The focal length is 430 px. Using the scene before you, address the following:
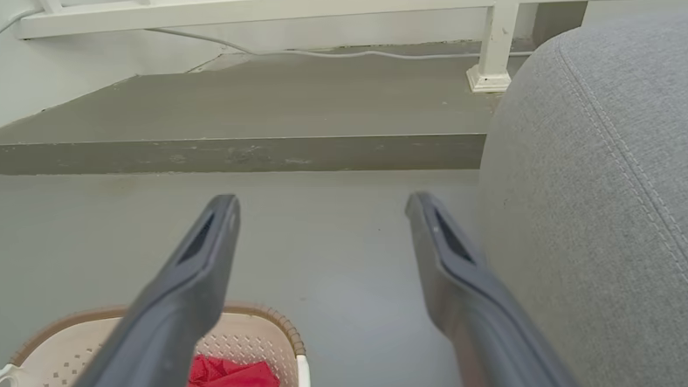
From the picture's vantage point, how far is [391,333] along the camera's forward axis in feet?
1.732

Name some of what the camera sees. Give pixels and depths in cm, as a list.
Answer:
- basket (50,370): 38.4 cm

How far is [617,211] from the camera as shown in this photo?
0.255m

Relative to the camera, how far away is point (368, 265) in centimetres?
60.1

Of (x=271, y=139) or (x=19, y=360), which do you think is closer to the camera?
(x=19, y=360)

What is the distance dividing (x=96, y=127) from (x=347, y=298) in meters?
0.577

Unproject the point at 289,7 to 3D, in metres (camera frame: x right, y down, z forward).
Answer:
(-0.088, -0.303, 0.677)

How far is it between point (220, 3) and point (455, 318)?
72.0cm

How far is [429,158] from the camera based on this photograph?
2.344ft

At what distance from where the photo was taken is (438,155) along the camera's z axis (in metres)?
0.709

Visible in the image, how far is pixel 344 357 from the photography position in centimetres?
51.0

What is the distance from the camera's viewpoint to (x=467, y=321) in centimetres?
7.8

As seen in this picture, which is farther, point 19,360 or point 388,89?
point 388,89

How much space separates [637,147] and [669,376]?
13.2cm

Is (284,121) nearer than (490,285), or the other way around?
(490,285)

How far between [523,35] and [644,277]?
0.791 m

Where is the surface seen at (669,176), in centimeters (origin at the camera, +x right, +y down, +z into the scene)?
(17.8, -1.0, 24.5)

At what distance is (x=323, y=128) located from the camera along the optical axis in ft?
2.346
